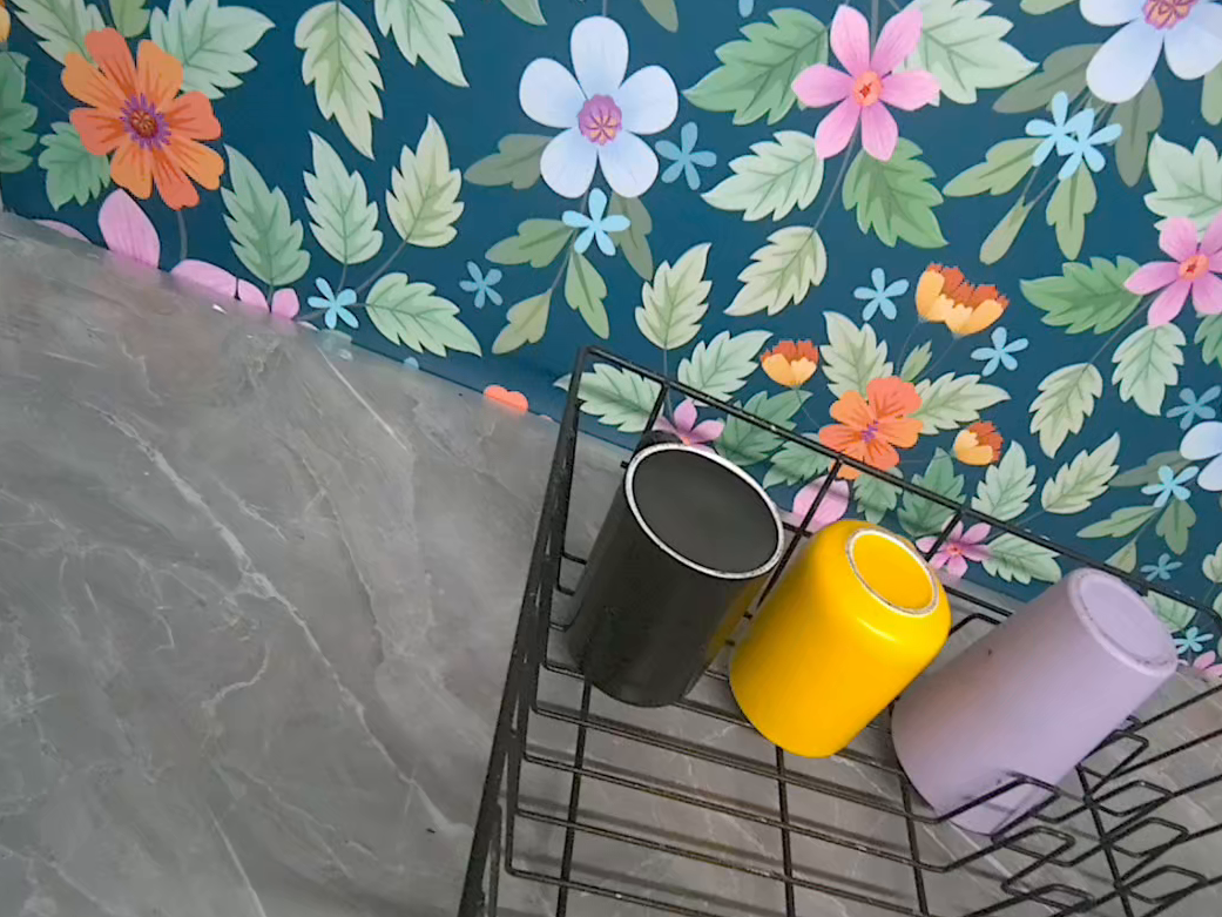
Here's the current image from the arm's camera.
Sweeping your eyes across the image from right to left, which do you reach first, the black mug located at (693, 535) or the lilac tumbler?
the lilac tumbler
From the camera's viewpoint, on which side of the black mug located at (693, 535) is the lilac tumbler not located: right or left?
left
